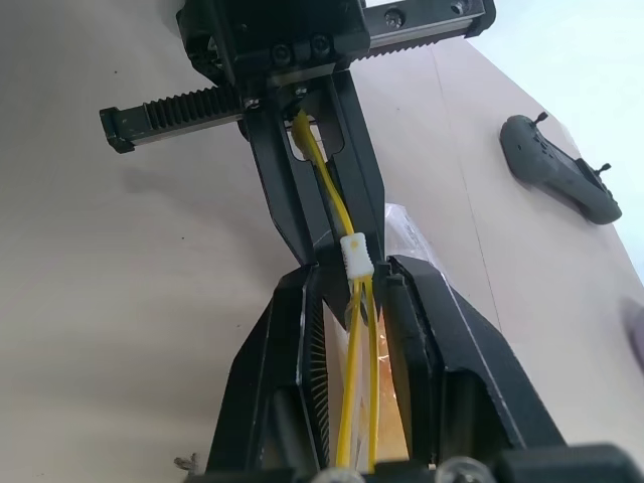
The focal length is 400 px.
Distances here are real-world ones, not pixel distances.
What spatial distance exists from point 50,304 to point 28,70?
8.2cm

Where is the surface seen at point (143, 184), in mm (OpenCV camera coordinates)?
(-61, -20, 139)

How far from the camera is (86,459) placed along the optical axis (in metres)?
0.099

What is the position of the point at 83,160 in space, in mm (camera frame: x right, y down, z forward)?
(-77, -27, 130)

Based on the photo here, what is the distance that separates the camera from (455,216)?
0.278 metres

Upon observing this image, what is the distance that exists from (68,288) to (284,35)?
0.092 meters

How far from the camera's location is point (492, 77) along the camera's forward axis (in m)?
0.513

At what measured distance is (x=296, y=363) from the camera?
65mm

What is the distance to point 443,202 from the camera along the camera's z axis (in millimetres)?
276

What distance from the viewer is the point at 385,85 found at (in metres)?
0.307

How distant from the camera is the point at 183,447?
113 millimetres

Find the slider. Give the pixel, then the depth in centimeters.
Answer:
(354, 254), 9.8 centimeters

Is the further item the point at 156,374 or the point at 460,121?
the point at 460,121

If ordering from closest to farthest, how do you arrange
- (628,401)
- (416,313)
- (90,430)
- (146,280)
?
(416,313) → (90,430) → (146,280) → (628,401)

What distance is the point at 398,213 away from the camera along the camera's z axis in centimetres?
22.4

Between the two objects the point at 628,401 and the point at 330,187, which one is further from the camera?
the point at 628,401

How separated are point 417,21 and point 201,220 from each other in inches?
3.82

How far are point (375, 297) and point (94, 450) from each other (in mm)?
82
